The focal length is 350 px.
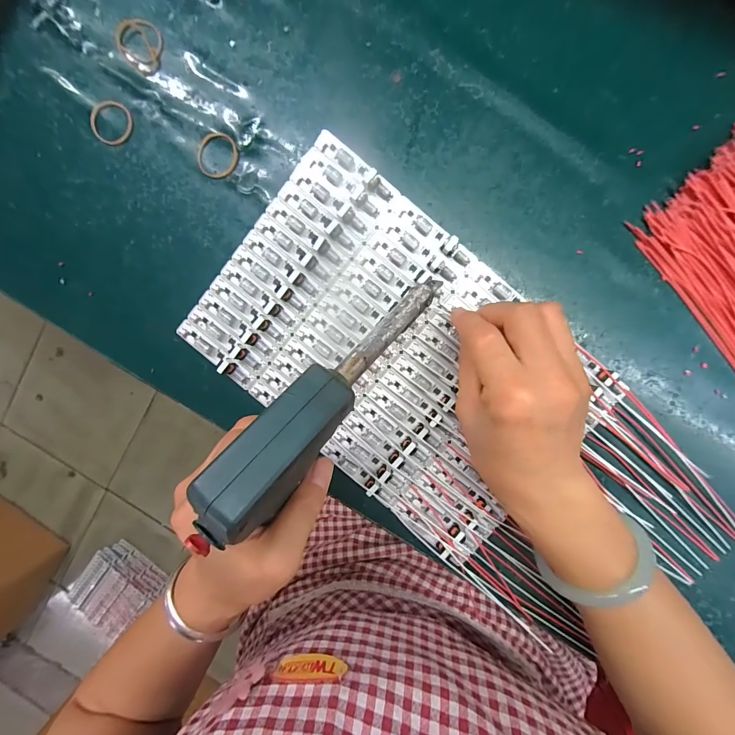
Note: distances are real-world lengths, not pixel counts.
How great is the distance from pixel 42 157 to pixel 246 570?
13.49 inches

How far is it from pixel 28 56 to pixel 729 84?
19.93 inches

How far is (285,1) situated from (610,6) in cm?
22.4

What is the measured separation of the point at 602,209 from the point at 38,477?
1615mm

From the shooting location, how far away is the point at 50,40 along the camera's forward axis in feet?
0.858

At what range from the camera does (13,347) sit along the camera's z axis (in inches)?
41.62

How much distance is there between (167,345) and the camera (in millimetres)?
285

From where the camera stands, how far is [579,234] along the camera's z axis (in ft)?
0.826

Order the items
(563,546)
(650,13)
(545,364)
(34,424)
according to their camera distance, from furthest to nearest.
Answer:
(34,424), (650,13), (563,546), (545,364)

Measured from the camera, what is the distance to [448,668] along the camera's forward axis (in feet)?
0.706

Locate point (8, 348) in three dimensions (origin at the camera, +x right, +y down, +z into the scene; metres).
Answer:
(-1.086, -0.059, 1.052)

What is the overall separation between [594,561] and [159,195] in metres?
0.395

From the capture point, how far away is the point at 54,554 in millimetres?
1218

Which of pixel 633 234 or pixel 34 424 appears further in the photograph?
pixel 34 424

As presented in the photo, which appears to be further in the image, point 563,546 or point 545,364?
point 563,546

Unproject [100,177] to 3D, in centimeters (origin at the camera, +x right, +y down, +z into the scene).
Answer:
(-20.8, -14.8, 27.1)

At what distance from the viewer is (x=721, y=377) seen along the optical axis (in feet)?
0.852

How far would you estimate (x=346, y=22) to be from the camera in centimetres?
24.6

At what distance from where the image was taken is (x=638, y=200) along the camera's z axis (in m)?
0.249

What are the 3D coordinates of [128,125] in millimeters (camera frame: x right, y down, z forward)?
(-182, -185, 266)

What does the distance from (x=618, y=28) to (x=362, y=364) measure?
29.0cm

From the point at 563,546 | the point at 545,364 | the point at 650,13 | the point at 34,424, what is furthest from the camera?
the point at 34,424

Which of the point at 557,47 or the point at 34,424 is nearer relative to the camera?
the point at 557,47
